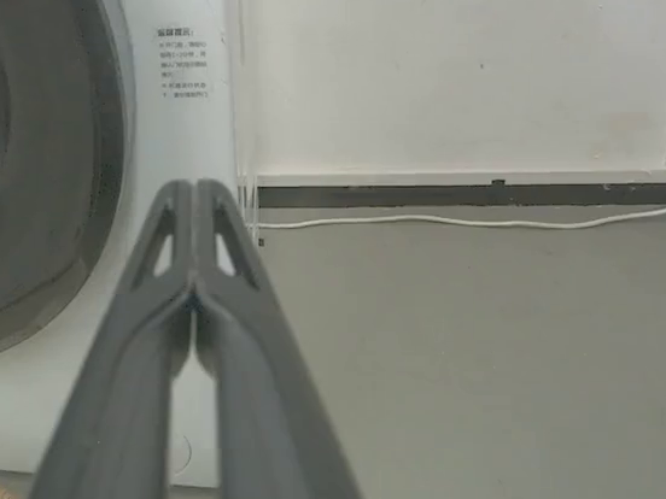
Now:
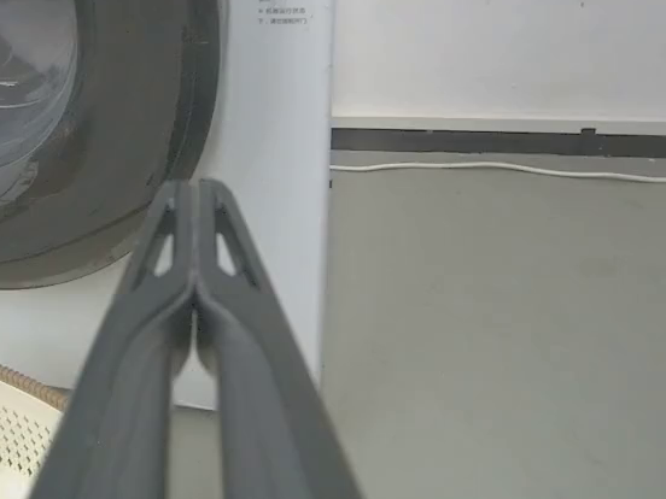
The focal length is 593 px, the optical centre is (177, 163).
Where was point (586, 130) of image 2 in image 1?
[497, 182]
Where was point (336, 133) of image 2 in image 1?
[263, 191]
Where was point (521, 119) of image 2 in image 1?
[437, 174]
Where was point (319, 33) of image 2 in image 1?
[220, 104]
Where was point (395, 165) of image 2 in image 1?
[323, 222]
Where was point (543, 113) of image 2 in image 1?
[456, 168]
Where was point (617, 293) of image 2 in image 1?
[533, 337]
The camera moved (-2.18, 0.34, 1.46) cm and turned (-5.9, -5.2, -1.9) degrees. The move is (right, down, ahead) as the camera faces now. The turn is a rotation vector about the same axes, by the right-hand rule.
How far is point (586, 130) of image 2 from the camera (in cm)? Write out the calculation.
Match in image 1: (497, 182)
Lens distortion: too large to triangulate
Depth by eye ≈ 88.6 cm
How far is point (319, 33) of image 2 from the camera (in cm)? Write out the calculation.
Match in image 1: (220, 104)
Lens distortion: small
With the camera's turn undone = (220, 104) rotated by (5.9, 5.2, 1.9) degrees = (279, 43)
Parallax in x = 279 − 319 = -40 px
Pixels from centre = 279 − 177 = 102 px
Depth = (focal length × move right − pixels from centre × move ahead) / parallax = (593 × (-2.18) − 102 × 1.46) / (-40) = (-1292.74 − 148.92) / (-40) = -1441.66 / (-40) = 36.0 cm
